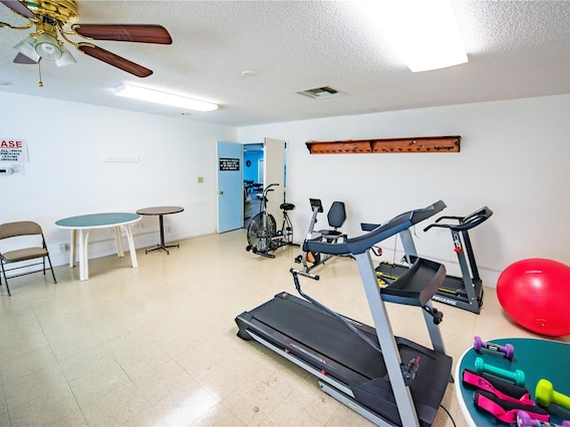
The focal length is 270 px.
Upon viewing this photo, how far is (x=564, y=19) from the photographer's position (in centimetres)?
152

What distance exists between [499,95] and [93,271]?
5803 mm

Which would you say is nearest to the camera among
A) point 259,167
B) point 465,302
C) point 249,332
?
point 249,332

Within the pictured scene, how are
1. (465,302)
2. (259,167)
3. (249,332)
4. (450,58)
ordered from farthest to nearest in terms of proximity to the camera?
(259,167) > (465,302) > (249,332) > (450,58)

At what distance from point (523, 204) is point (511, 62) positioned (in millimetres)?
1948

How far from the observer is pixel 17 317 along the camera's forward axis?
2.89 m

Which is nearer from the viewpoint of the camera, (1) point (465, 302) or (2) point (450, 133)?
(1) point (465, 302)

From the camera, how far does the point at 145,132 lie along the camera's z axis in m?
4.96

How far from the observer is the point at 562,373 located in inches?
45.7

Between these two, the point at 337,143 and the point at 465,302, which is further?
the point at 337,143

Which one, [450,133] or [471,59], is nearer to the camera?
[471,59]

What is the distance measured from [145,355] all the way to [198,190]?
4008mm

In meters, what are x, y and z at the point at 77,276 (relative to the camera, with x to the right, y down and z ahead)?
(-2.89, 0.88, 3.91)

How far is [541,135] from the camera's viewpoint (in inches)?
123

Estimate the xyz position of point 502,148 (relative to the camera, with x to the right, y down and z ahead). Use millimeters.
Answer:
(2716, -807, 3361)

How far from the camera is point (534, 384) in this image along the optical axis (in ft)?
3.69

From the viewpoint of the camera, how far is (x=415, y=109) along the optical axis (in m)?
3.96

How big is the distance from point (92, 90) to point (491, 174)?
5.13m

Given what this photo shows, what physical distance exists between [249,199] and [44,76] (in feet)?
17.2

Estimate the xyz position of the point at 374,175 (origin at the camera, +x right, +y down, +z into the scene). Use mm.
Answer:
(1465, -611, 4424)

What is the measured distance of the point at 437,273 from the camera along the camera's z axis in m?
1.64

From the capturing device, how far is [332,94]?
3.32m

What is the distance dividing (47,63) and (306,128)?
3731mm
